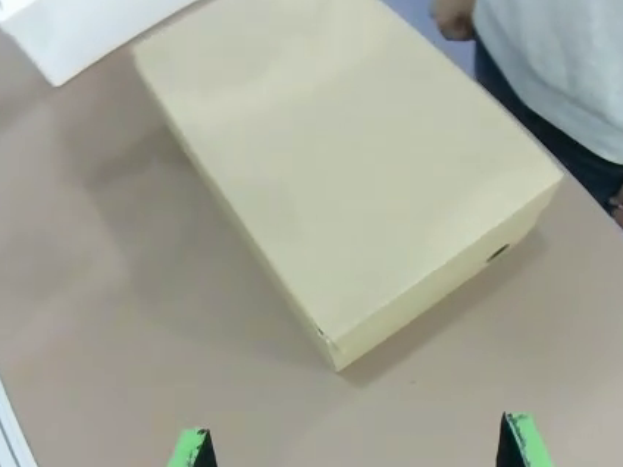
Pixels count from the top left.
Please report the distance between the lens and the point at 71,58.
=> About 0.600m.
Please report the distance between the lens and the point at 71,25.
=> About 0.560m.
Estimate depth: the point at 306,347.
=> About 0.439m.
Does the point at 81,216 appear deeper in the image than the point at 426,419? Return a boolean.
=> True
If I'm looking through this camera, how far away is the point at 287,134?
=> About 0.387m.
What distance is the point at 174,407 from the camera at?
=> About 0.439m.
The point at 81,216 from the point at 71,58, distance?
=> About 0.218m.
